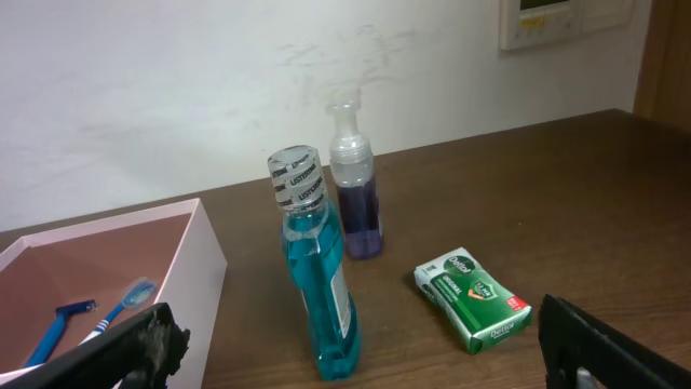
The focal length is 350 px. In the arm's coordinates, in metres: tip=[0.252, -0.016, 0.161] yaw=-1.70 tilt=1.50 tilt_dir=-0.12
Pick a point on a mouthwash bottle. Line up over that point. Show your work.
Mouthwash bottle: at (310, 231)
Going straight down, the gripper lands: below the image
Offset right in the image ~ -0.027 m
Offset up in the image ~ 0.109 m
Image right, in the arm's axes = (cos(yaw), sin(yaw)) = (cos(-1.70), sin(-1.70)) = (-0.129, -0.992)
Image up, in the arm's axes = (-sin(yaw), cos(yaw)) = (0.992, -0.129)
Move = offset right * image right + offset up * image up = -0.027 * (-0.129, -0.992) + 0.109 * (0.992, -0.129) = (0.112, 0.013) m
Goal = tip + move = (0.252, -0.016) + (0.112, 0.013) = (0.364, -0.003) m
Distance to move = sqrt(0.112**2 + 0.013**2) = 0.113 m
Already lined up (within 0.02 m)? 0.113 >= 0.02, so no
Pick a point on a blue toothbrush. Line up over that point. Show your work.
Blue toothbrush: at (143, 287)
Going straight down, the gripper lands: below the image
Offset right in the image ~ -0.261 m
Offset up in the image ~ 0.229 m
Image right, in the arm's axes = (cos(yaw), sin(yaw)) = (cos(-1.70), sin(-1.70)) = (-0.129, -0.992)
Image up, in the arm's axes = (-sin(yaw), cos(yaw)) = (0.992, -0.129)
Move = offset right * image right + offset up * image up = -0.261 * (-0.129, -0.992) + 0.229 * (0.992, -0.129) = (0.261, 0.229) m
Goal = tip + move = (0.252, -0.016) + (0.261, 0.229) = (0.513, 0.213) m
Distance to move = sqrt(0.261**2 + 0.229**2) = 0.347 m
Already lined up (within 0.02 m)? 0.347 >= 0.02, so no
